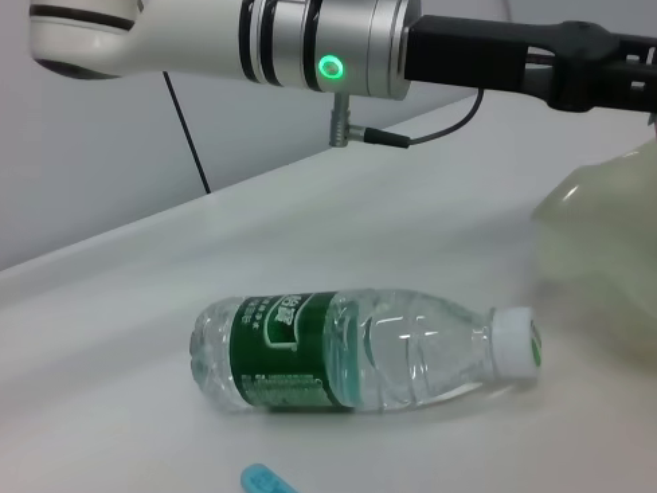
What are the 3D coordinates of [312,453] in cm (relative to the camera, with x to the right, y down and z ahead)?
(-0.8, 10.1, 40.1)

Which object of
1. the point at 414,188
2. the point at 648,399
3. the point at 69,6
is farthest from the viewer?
the point at 414,188

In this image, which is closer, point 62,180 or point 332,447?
point 332,447

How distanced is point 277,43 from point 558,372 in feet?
0.705

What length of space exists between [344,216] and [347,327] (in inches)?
11.00

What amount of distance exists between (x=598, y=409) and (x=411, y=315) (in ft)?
0.306

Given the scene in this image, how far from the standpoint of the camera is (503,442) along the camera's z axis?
0.372 meters

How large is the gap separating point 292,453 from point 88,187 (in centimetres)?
49.1

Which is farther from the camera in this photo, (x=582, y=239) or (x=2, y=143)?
(x=2, y=143)

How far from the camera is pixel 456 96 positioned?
0.879 meters

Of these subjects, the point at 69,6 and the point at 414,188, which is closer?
the point at 69,6

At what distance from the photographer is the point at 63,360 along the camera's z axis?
56.5cm

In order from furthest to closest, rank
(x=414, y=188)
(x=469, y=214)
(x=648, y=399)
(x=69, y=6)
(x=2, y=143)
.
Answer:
(x=2, y=143) > (x=414, y=188) > (x=469, y=214) > (x=69, y=6) > (x=648, y=399)

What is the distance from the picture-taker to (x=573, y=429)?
1.208 ft

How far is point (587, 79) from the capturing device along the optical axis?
1.239 ft

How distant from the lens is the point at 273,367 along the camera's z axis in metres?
0.405

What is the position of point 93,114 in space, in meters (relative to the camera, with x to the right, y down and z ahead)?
(-0.229, -0.129, 0.789)

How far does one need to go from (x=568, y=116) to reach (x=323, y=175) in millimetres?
229

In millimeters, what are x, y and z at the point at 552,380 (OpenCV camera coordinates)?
(109, 65, 403)

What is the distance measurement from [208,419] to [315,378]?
0.282 feet

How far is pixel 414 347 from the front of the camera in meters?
0.391

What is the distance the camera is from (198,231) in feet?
2.389

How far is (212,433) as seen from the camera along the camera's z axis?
438mm
